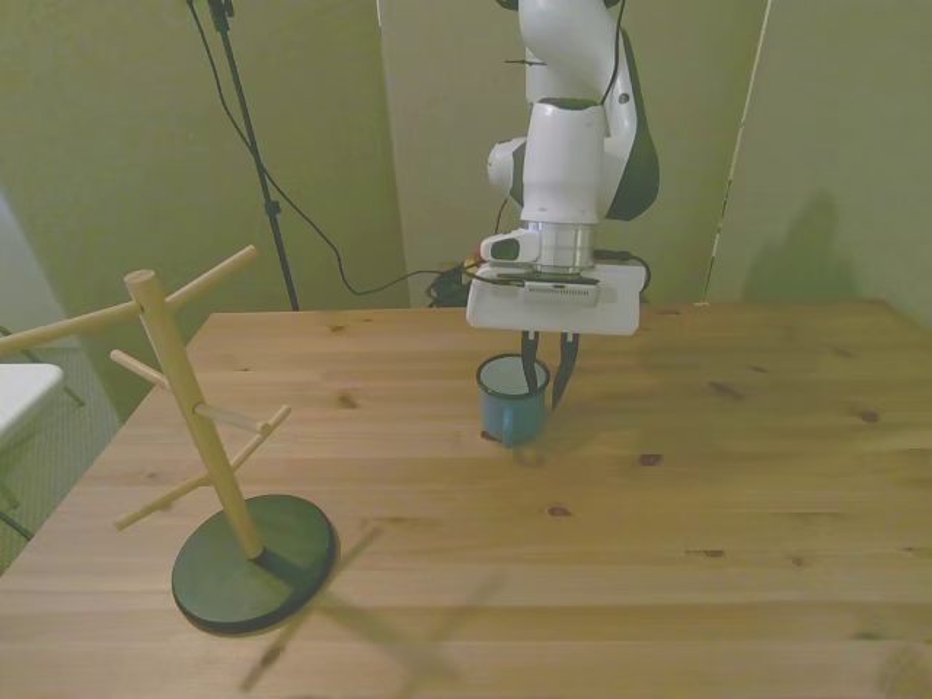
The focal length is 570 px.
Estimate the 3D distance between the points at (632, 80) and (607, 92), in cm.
3.5
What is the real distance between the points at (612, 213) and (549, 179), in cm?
13.9
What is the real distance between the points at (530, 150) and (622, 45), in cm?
23.5
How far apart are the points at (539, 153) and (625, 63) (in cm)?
22.4
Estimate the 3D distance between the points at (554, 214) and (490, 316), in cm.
13.5
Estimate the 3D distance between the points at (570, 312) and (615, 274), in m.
0.065
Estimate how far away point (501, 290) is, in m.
0.652
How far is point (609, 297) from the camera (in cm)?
64.6
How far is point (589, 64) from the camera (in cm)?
73.4
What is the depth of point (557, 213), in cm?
60.1
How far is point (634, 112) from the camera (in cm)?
69.6
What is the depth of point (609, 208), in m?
0.691
